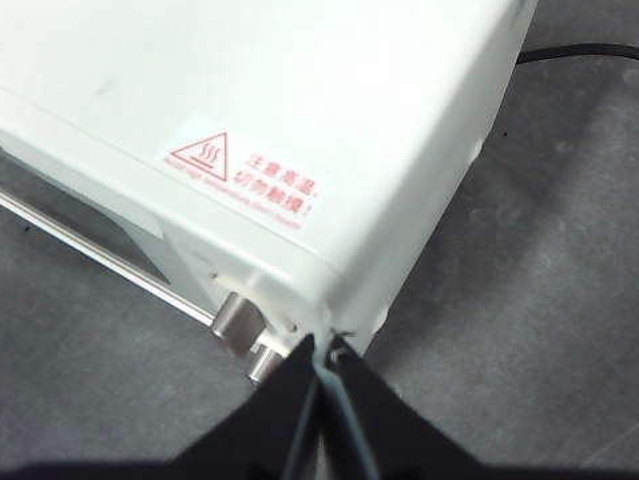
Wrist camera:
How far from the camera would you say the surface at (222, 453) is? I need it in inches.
3.2 inches.
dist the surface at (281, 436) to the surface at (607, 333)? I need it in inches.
13.3 inches.
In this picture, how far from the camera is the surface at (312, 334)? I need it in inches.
4.9 inches.
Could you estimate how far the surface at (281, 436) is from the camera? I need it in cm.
8.6 centimeters.
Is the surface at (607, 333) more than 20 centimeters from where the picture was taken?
Yes.
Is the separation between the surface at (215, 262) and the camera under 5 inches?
No.
